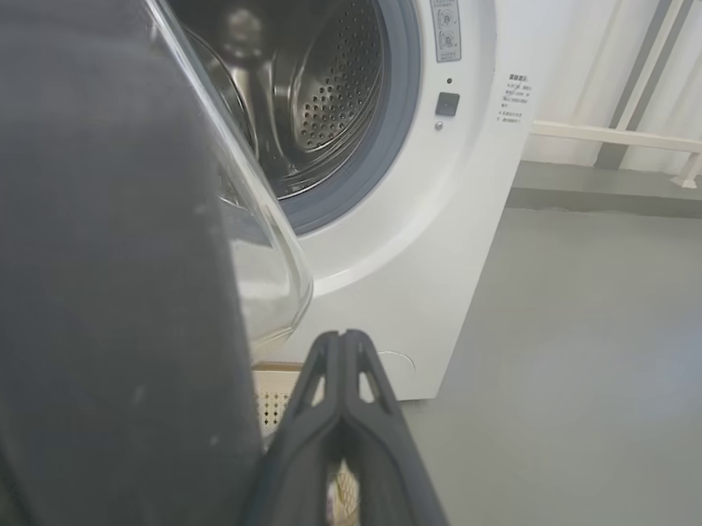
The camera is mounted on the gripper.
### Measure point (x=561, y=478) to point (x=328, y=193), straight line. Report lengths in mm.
~506 mm.

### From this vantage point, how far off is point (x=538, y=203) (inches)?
~57.3 in.

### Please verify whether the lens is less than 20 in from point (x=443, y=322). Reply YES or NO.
NO.

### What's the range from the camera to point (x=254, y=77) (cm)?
~63.2 cm.

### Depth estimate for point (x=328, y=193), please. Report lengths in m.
~0.490 m.

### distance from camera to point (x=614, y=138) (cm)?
~149.3 cm.

